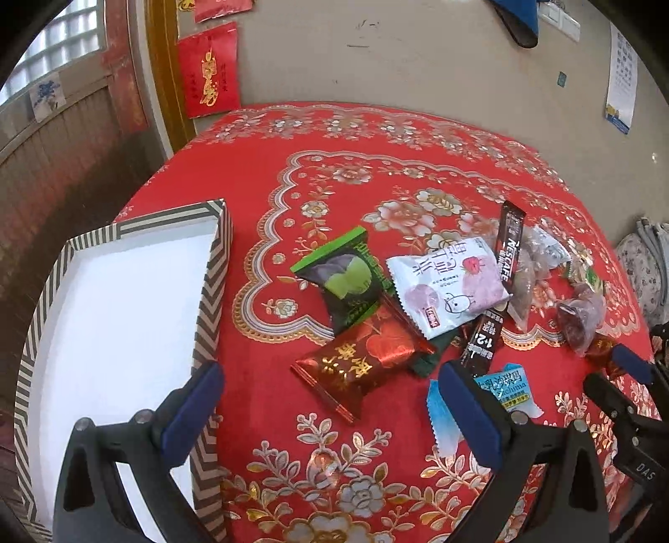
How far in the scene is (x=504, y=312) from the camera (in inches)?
6.16

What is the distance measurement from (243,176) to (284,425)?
0.279 m

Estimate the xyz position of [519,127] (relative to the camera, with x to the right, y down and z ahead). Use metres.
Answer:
(0.526, -0.445, 0.459)

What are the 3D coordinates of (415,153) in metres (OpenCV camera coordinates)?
(0.132, -0.208, 0.342)

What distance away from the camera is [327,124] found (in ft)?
1.306

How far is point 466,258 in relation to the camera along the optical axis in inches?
6.22

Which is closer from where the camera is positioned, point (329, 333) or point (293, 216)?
point (329, 333)

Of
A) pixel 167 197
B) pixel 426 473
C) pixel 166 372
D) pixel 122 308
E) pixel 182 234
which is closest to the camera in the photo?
pixel 426 473

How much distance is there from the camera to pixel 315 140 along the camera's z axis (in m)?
0.350

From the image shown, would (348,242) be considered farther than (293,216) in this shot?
No

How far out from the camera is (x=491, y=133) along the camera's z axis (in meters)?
0.481

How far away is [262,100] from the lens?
509 millimetres

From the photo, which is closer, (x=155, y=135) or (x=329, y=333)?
(x=329, y=333)

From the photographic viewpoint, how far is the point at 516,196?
0.980 ft

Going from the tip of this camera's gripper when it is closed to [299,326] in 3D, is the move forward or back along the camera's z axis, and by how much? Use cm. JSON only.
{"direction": "forward", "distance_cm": 4.3}

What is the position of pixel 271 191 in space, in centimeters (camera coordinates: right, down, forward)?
(-6.6, -10.7, 26.5)

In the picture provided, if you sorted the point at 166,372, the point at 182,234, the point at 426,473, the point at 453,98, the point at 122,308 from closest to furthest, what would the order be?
the point at 426,473 < the point at 166,372 < the point at 122,308 < the point at 182,234 < the point at 453,98

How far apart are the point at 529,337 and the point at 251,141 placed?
44.7cm

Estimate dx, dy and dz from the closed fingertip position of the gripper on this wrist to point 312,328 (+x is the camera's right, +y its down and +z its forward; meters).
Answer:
(-0.012, -0.007, 0.042)

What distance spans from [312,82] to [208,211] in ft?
1.674

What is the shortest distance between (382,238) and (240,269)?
0.415 ft

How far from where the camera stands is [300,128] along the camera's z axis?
1.259 feet

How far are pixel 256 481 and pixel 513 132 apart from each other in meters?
0.856

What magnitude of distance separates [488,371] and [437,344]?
2.07 inches

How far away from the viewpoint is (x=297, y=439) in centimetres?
13.1

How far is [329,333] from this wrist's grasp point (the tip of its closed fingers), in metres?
0.041

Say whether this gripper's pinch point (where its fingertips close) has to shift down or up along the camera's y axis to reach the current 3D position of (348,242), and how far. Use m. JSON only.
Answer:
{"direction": "up", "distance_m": 0.065}
